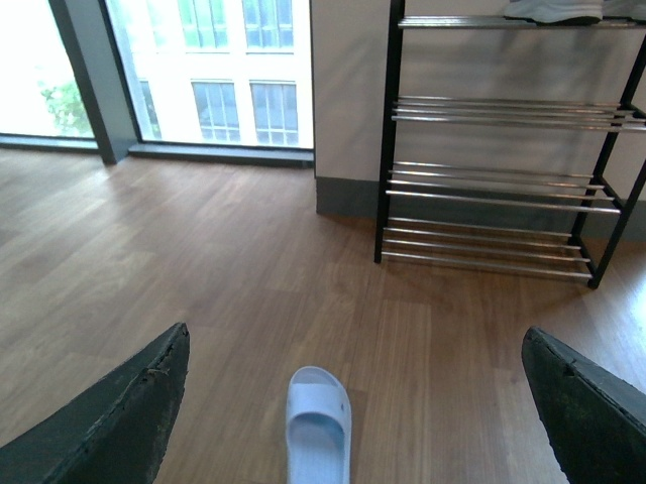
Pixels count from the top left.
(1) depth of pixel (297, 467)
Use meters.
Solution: 0.565 meters
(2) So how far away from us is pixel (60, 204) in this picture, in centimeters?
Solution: 130.5 centimeters
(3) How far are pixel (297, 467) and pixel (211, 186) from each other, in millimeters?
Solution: 1074 millimeters
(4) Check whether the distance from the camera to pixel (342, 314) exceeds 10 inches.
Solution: yes
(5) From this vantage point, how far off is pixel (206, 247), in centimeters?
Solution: 107.9 centimeters
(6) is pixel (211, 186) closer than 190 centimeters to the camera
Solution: yes
